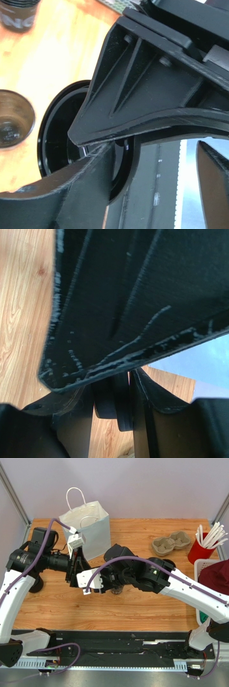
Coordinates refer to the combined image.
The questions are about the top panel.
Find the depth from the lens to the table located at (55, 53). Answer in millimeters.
It's roughly 526 millimeters from the lens.

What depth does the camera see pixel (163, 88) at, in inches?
Around 4.6 inches.

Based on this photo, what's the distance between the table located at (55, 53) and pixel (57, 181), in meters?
approx 0.478 meters

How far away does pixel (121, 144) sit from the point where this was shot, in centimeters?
It's roughly 16.2 centimeters from the lens.

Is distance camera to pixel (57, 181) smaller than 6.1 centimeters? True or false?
false

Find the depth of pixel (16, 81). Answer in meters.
0.480 meters.

